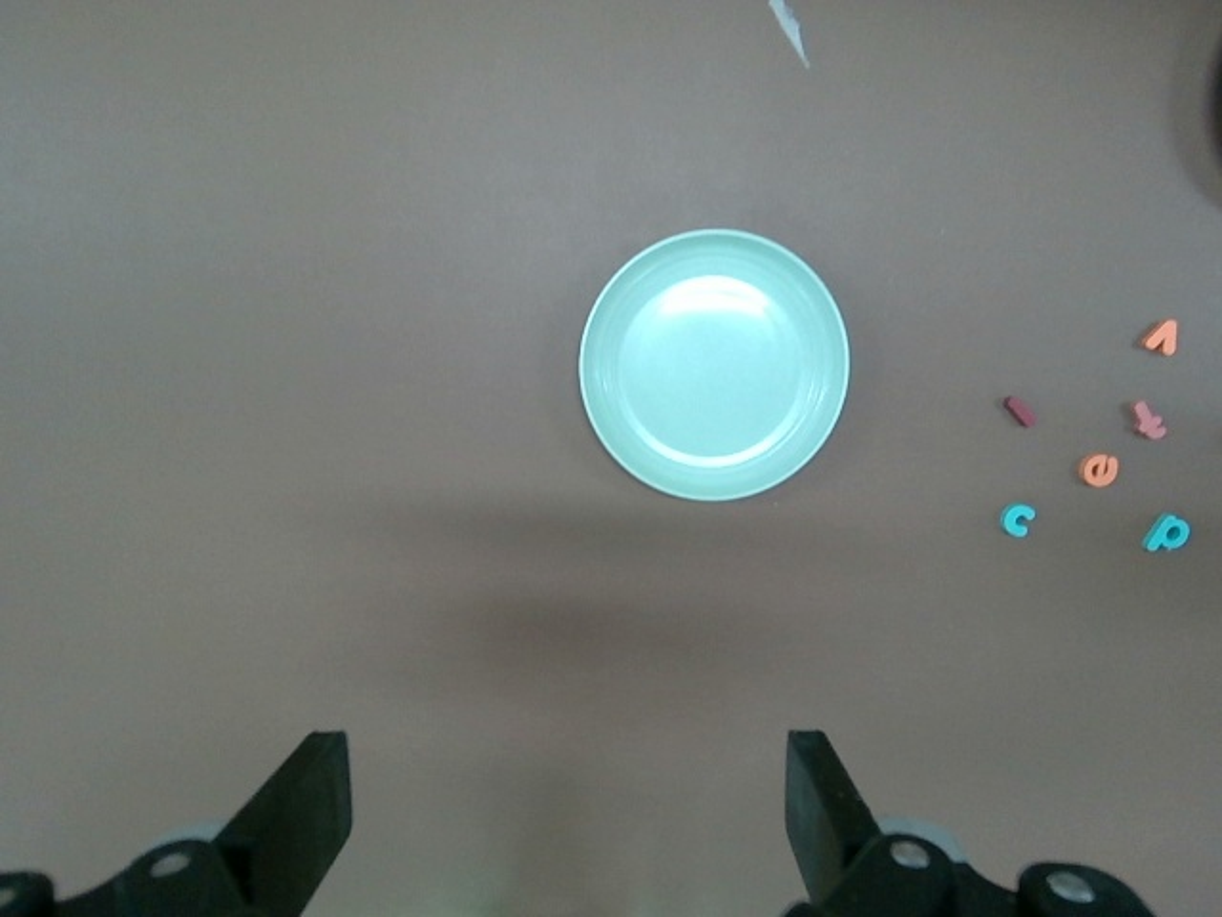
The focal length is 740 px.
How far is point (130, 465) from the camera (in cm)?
58.7
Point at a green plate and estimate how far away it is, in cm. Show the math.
Location: (715, 342)
Endpoints: (579, 364), (848, 364)
Size in the image = 848 − 579 = 269 px
Real size ≈ 19.8 cm
Depth = focal length × real size / size in the image = 740 × 19.8 / 269 = 54.5 cm
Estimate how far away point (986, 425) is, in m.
0.57
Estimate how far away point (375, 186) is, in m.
0.55
